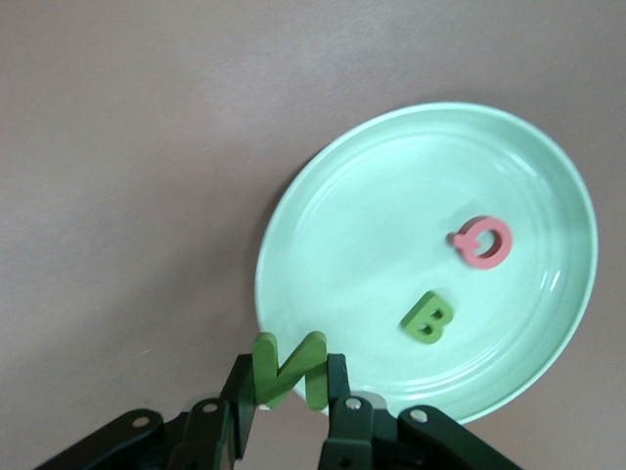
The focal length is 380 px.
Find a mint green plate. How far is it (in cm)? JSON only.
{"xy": [372, 226], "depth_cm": 22.4}
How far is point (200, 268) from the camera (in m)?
0.225
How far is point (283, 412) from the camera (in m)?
0.257
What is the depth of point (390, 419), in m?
0.116
